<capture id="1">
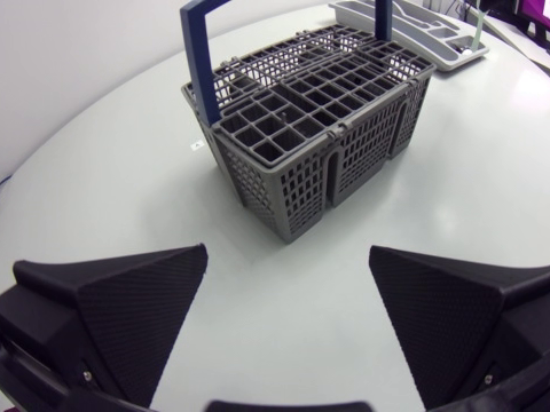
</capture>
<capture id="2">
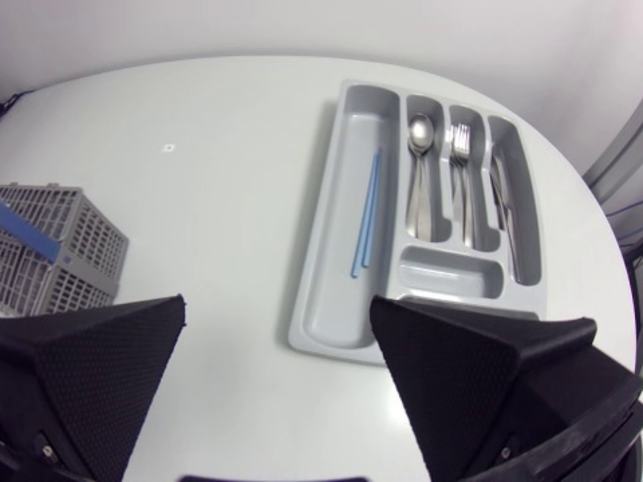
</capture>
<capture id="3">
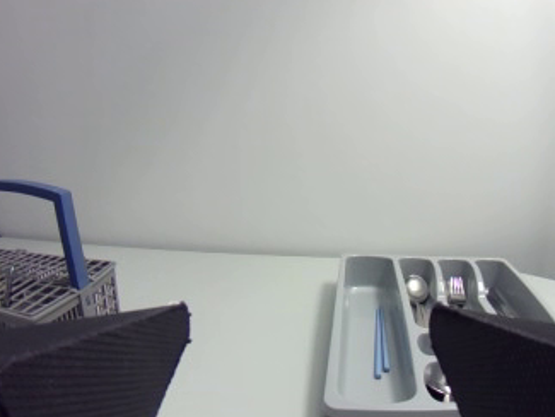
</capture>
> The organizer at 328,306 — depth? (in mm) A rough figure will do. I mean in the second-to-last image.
About 316 millimeters.
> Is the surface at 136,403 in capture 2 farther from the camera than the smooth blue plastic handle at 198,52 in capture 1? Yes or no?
No.
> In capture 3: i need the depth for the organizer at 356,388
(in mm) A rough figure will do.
About 362 millimeters.
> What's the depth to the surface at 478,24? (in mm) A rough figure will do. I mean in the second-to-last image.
About 400 millimeters.
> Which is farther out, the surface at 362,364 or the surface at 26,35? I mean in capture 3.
The surface at 26,35.
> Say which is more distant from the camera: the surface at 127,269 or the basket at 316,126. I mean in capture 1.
The basket at 316,126.
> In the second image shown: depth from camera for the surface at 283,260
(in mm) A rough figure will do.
About 337 millimeters.
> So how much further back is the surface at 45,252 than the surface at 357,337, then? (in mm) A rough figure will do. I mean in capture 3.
About 331 millimeters.
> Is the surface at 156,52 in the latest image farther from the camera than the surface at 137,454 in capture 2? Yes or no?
Yes.
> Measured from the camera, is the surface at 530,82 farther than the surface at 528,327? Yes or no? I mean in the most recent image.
Yes.
